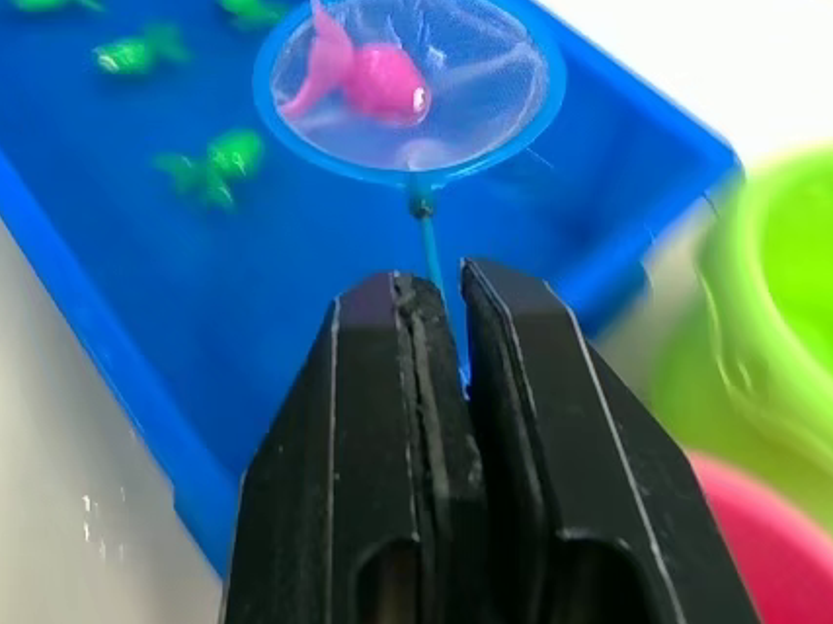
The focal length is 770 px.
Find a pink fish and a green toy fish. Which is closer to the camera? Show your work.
Pink fish: at (379, 82), depth ≈ 18.9 cm
Green toy fish: at (235, 153), depth ≈ 28.6 cm
Compare the depths: 18.9 < 28.6
Closer: pink fish
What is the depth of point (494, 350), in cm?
7.2
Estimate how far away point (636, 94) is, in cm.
25.7
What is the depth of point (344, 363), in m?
0.069
